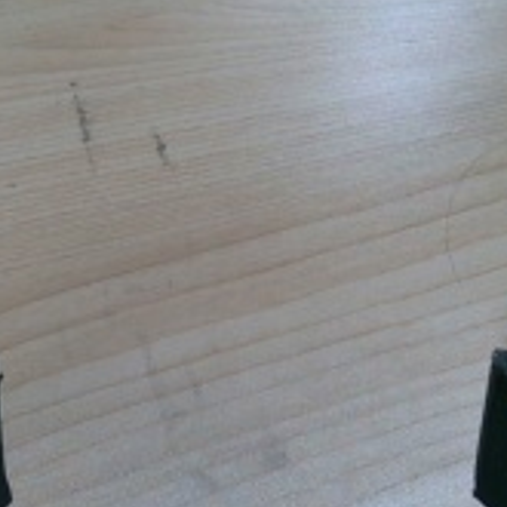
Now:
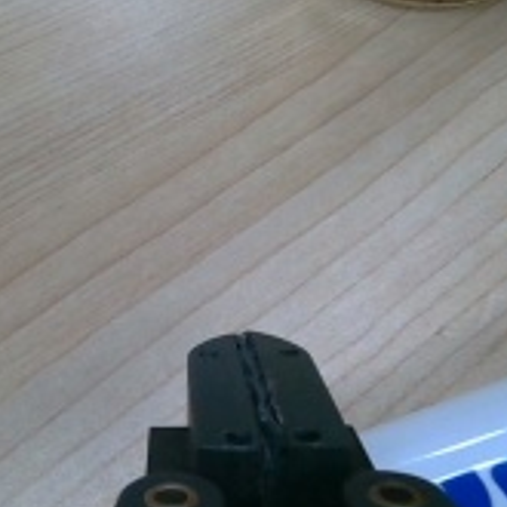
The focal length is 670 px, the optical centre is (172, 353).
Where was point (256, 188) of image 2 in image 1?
out of view
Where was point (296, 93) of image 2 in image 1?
out of view
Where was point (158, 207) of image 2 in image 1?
out of view
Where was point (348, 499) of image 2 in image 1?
on the gripper
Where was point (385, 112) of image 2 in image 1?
out of view
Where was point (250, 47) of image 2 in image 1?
out of view
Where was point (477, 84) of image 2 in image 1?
out of view
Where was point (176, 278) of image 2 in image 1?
out of view
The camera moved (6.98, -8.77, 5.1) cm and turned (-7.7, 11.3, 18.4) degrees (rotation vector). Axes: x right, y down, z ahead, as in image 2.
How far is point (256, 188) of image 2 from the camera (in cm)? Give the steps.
Match in image 1: out of view, so can't triangulate
Depth by eye ≈ 15.3 cm
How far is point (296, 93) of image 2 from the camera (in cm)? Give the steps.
Match in image 1: out of view, so can't triangulate
Depth by eye ≈ 16.4 cm
